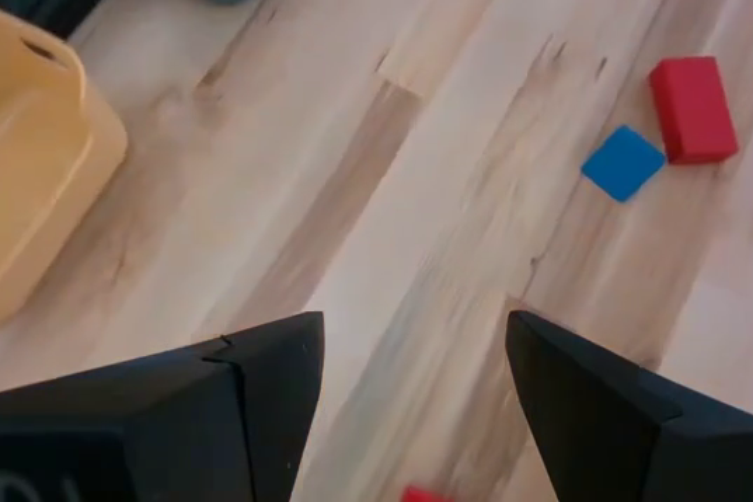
**Question:** What's the hand-relative offset to the orange bin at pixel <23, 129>?
**Answer:** Left 22.2 cm / up 3.4 cm / forward 18.2 cm

**Question:** What's the hand-relative offset to the red block at pixel <686, 80>?
**Answer:** Right 16.8 cm / up 6.1 cm / forward 18.1 cm

